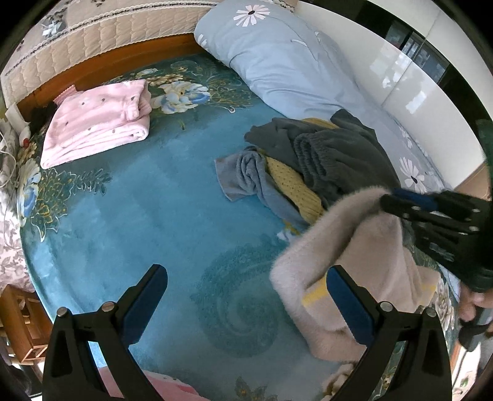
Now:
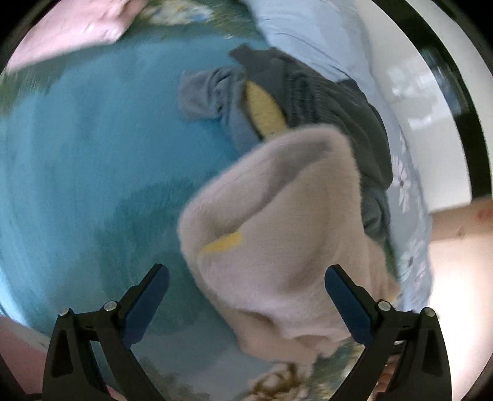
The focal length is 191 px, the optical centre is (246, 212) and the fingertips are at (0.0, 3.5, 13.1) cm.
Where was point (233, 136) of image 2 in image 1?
[269, 204]
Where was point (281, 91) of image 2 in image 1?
[292, 157]
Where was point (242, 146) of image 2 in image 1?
[278, 210]
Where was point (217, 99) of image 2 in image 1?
[250, 181]
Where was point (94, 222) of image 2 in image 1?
[188, 287]
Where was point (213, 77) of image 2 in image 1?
[242, 163]
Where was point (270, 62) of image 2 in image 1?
[277, 135]
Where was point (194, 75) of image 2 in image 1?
[224, 161]
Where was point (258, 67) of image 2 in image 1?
[270, 142]
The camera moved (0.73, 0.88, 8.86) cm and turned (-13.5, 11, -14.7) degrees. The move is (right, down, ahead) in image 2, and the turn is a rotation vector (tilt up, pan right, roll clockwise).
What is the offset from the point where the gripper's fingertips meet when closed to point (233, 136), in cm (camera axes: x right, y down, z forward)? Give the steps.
Same point in image 1: (269, 204)
Lens distortion: too large to triangulate
Estimated depth ≈ 22.8 cm
Right of the camera ≈ -1.6 cm
Down from the camera ≈ -9.7 cm
From the fingertips = (right, down, depth) − fingertips = (-1.6, -9.7, 22.8) − (0.0, 3.5, 13.1) = (-1.6, -13.2, 9.7) cm
Between the fingers? no
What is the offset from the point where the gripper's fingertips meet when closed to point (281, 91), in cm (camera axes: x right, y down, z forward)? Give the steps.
Same point in image 1: (292, 157)
Lens distortion: too large to triangulate
Estimated depth ≈ 21.3 cm
Right of the camera ≈ 4.7 cm
Down from the camera ≈ -16.1 cm
From the fingertips = (right, down, depth) − fingertips = (4.7, -16.1, 21.3) − (0.0, 3.5, 13.1) = (4.7, -19.6, 8.2) cm
Between the fingers? no
